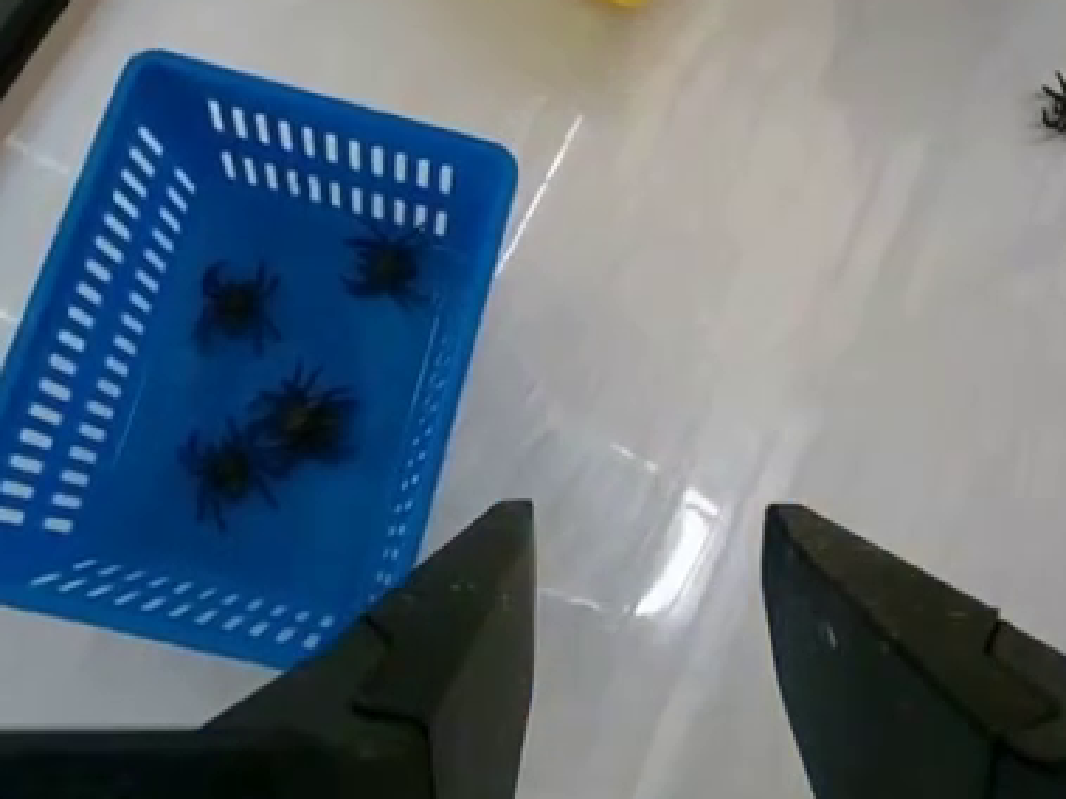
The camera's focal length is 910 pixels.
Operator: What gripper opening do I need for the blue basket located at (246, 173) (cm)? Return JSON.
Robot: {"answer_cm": 11}
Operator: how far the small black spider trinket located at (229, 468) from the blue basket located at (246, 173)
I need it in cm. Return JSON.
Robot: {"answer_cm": 10}
